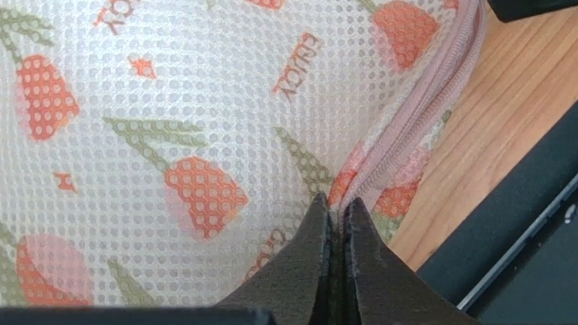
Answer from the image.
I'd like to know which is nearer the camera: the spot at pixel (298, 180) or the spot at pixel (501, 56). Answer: the spot at pixel (298, 180)
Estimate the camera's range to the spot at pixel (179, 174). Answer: 0.147 metres
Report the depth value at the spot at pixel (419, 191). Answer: 0.210 metres
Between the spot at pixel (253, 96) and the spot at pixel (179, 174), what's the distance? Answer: 0.029 metres
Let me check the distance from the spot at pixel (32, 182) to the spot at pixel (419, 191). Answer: 0.132 metres
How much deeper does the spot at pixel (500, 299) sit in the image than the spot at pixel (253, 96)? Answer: 0.052 metres
